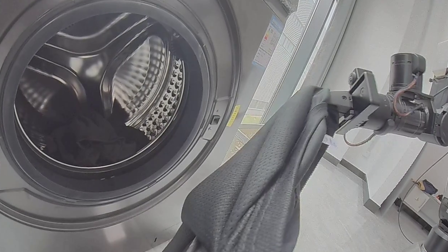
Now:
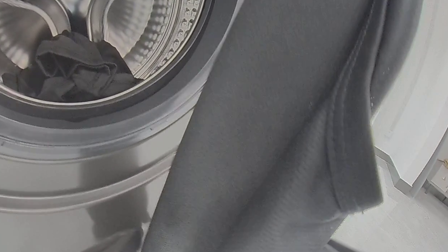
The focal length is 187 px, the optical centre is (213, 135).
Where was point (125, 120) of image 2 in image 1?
[133, 182]
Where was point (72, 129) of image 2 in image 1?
[107, 189]
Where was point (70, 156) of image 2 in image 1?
[105, 203]
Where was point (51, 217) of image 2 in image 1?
[91, 231]
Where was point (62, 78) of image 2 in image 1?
[92, 150]
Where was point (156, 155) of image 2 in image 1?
[147, 196]
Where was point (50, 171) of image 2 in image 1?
[95, 210]
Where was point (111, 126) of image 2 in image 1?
[126, 186]
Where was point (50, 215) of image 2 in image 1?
[90, 230]
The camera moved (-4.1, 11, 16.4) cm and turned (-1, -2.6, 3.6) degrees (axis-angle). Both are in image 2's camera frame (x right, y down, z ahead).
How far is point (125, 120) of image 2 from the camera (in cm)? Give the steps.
In image 1: (133, 182)
Lens distortion: too large to triangulate
Depth ≈ 18.4 cm
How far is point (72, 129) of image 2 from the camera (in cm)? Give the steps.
In image 1: (107, 189)
Lens distortion: too large to triangulate
Depth ≈ 14.8 cm
